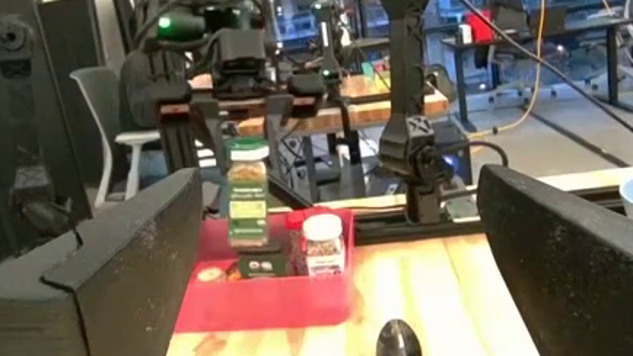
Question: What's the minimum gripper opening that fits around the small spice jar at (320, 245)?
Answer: My estimate is 4.4 cm.

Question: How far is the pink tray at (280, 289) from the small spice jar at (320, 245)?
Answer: That's roughly 6.5 cm.

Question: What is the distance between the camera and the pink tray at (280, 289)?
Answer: Somewhere near 53.4 cm.

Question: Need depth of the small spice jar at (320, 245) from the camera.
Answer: 54.7 cm.

